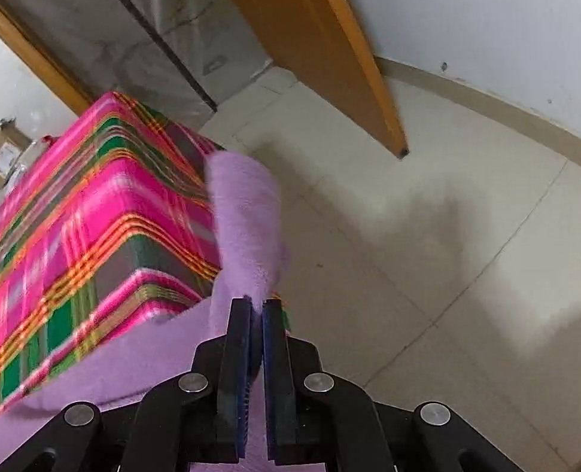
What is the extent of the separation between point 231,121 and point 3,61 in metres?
1.082

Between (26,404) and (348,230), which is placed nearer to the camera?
(26,404)

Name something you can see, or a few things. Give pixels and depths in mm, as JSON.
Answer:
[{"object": "tiled floor", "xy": [472, 269], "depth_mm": 825}, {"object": "purple cloth", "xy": [251, 215], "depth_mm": 156}, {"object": "plaid table", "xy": [71, 257], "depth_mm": 261}]

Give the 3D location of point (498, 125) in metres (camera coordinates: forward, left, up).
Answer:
(0.964, -0.642, 0.323)

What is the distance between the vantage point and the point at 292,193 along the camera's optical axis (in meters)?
1.248

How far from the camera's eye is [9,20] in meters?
0.861

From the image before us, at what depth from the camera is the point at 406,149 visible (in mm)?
1084

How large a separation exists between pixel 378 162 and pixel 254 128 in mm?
662

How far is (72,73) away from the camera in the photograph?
131.5cm

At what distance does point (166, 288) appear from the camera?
8.18 inches

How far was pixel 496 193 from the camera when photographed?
0.881 meters

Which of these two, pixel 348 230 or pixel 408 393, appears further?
pixel 348 230

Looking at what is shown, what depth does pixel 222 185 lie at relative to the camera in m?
0.167

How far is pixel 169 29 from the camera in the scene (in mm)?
1450

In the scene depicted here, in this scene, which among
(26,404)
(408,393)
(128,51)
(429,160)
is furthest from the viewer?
(128,51)

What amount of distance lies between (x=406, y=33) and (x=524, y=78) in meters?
0.447

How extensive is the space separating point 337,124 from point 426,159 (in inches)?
16.08

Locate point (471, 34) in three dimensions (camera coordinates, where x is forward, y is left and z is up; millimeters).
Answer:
(802, -499, 526)
